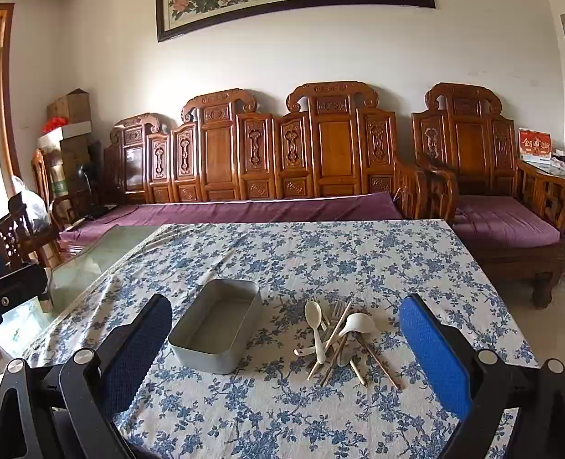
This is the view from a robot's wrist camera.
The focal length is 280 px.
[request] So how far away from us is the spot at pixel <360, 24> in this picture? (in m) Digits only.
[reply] 1.26
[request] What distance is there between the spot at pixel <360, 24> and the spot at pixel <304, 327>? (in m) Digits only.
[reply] 1.61
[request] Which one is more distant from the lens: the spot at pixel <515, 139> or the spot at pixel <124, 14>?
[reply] spot at pixel <124, 14>
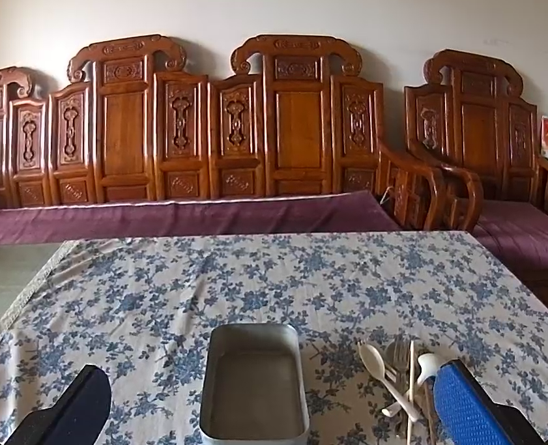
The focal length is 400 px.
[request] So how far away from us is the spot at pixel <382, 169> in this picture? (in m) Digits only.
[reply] 1.55
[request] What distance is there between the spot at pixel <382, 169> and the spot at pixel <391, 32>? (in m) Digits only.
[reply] 0.61
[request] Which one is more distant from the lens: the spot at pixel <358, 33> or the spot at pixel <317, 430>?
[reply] spot at pixel <358, 33>
